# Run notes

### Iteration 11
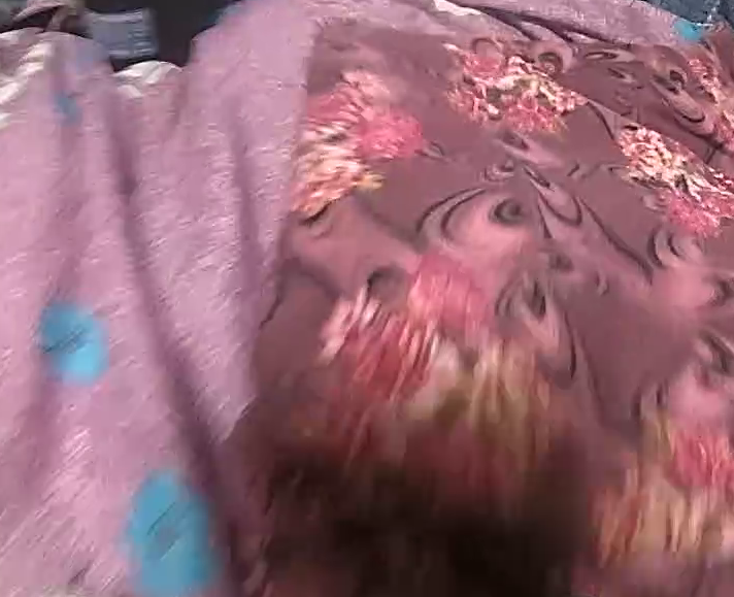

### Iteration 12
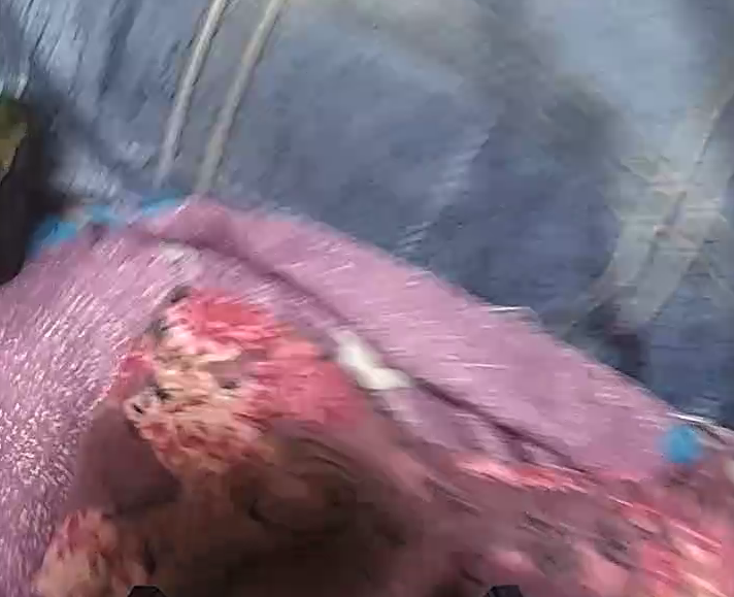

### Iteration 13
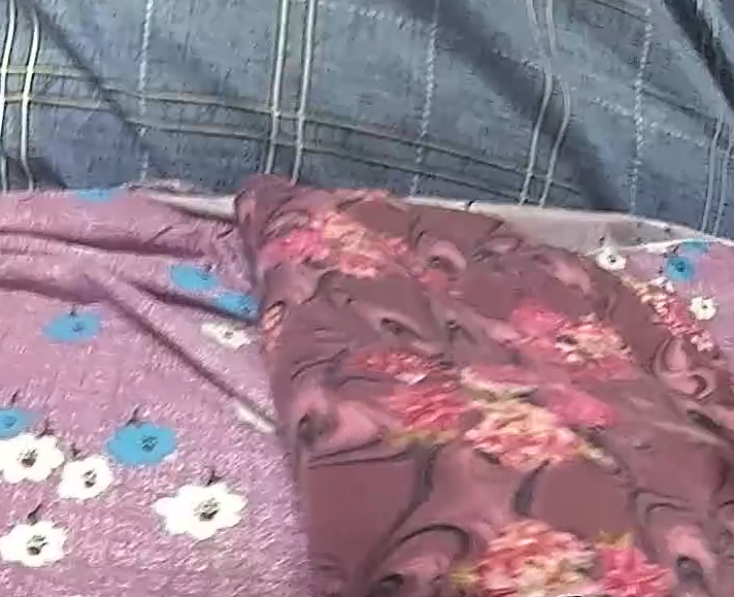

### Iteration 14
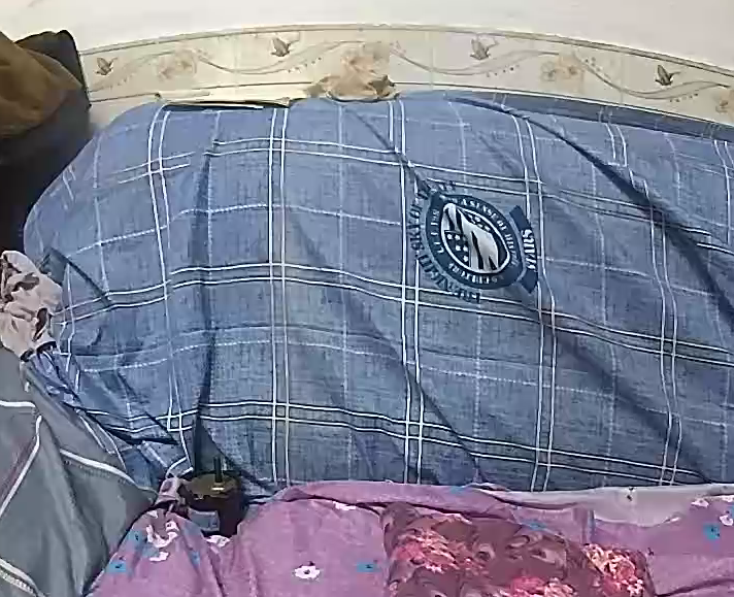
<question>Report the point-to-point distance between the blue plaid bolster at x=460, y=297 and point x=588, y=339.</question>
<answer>14.5 cm</answer>
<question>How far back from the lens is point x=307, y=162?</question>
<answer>71.3 cm</answer>
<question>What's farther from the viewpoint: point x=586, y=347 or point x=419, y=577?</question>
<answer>point x=586, y=347</answer>
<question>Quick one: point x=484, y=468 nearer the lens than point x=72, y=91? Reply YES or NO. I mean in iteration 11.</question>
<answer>YES</answer>
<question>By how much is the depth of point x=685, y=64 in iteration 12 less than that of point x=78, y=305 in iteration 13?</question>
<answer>7.6 cm</answer>
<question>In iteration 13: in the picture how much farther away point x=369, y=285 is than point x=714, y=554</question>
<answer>8.3 cm</answer>
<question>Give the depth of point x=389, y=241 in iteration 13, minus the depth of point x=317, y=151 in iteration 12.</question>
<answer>8.4 cm</answer>
